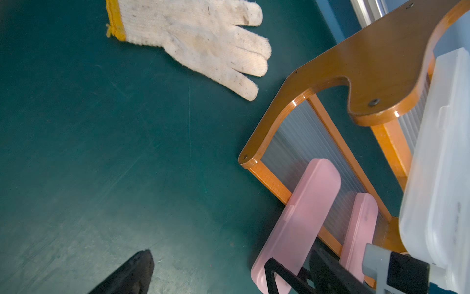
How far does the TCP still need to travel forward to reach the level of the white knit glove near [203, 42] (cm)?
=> 18.1 cm.
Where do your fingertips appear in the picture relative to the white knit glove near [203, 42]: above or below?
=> Below.
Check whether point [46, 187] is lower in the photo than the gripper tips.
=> No.
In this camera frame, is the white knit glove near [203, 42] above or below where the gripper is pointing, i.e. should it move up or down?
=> Up.
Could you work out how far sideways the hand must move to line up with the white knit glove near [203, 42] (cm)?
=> Left by 3.5 cm.
